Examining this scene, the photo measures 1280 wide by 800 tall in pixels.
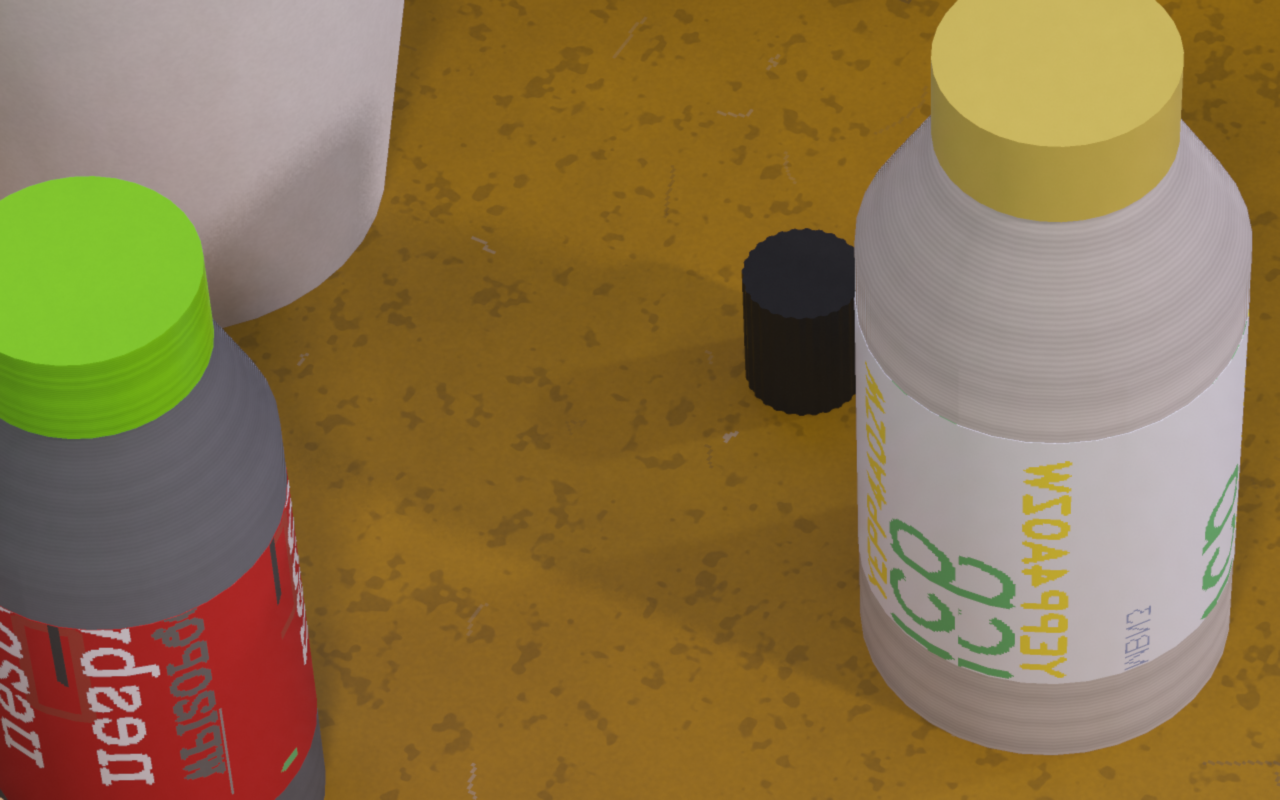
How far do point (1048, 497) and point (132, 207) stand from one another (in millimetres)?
119

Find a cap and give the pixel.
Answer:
(800, 321)

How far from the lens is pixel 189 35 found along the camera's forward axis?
0.75 meters

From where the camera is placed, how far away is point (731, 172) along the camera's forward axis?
822 millimetres

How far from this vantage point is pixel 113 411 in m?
0.68

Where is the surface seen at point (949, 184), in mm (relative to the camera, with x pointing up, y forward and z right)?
(26, 696, 37)

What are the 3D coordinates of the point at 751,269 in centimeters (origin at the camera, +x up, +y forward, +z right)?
(1.8, 78.2, 1.5)

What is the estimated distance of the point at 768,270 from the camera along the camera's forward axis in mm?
782

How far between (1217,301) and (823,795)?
0.298 ft

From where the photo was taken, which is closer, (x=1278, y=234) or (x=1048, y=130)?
(x=1048, y=130)

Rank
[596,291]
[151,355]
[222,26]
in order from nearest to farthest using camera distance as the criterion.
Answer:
1. [151,355]
2. [222,26]
3. [596,291]

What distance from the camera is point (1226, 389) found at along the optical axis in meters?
0.71

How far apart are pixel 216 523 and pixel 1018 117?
10.7 centimetres

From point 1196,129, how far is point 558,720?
0.450 ft

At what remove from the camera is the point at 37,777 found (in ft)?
2.37

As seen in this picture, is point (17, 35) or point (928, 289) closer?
point (928, 289)

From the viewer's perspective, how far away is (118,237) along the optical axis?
26.80 inches

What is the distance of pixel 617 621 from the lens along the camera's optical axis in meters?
0.77
